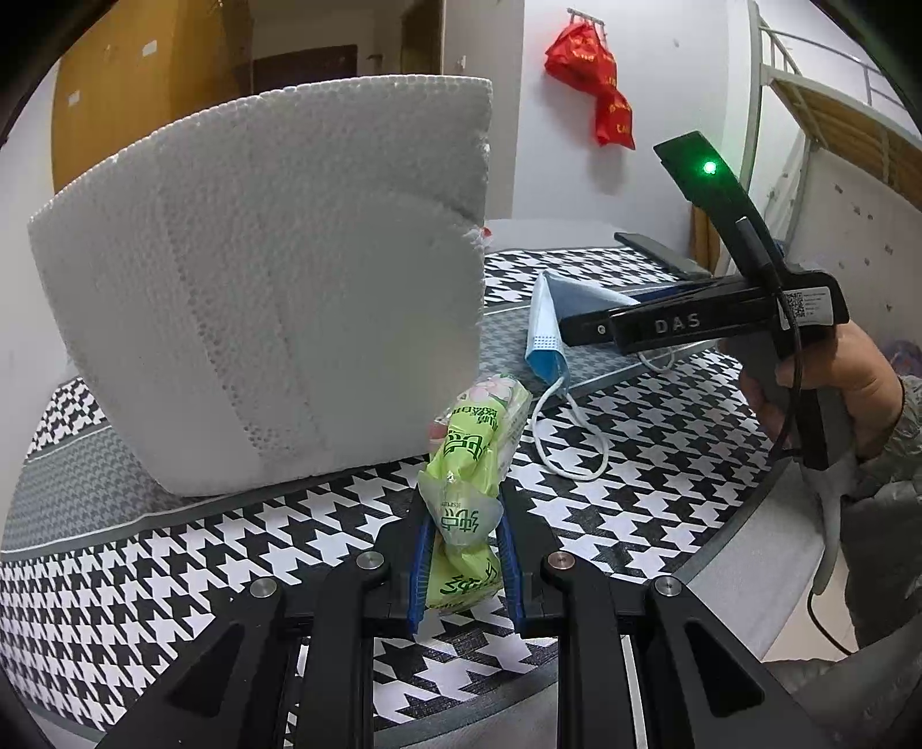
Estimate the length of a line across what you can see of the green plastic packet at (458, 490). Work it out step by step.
Physical size ≈ 2.3 cm
Edges: (418, 484), (496, 496)
Size in the image = sqrt((496 - 418)^2 + (496 - 484)^2) = 79 px
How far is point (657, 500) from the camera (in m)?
0.155
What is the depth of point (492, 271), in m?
0.352
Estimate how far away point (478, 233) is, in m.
0.109
